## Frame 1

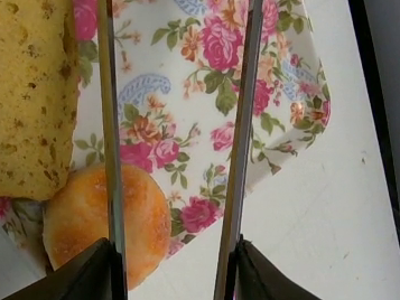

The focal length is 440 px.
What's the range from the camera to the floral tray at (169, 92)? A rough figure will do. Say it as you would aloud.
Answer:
Twenty-five centimetres.
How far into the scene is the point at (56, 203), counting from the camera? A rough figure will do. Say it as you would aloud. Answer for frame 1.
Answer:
Nineteen centimetres.
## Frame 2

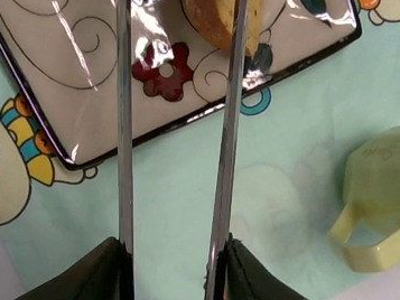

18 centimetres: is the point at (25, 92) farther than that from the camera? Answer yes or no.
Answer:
Yes.
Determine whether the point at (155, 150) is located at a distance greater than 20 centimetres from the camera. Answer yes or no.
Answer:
Yes.
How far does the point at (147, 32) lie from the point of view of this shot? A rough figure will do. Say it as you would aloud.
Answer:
Twenty-eight centimetres.
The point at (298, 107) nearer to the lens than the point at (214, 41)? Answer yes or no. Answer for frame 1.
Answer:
No.
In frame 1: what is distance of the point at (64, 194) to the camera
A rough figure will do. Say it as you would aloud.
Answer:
Nineteen centimetres.
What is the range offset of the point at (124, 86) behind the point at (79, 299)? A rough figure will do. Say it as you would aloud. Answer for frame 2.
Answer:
Eighteen centimetres.
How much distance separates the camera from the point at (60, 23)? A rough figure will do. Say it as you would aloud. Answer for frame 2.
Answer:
Twenty-seven centimetres.
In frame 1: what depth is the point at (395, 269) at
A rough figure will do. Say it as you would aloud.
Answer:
Forty-two centimetres.
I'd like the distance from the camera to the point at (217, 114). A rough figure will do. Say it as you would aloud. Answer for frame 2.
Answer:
Thirty centimetres.
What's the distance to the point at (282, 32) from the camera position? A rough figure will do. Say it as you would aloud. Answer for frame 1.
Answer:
Twenty-nine centimetres.
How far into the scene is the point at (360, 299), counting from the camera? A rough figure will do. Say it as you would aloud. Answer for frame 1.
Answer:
Thirty-nine centimetres.
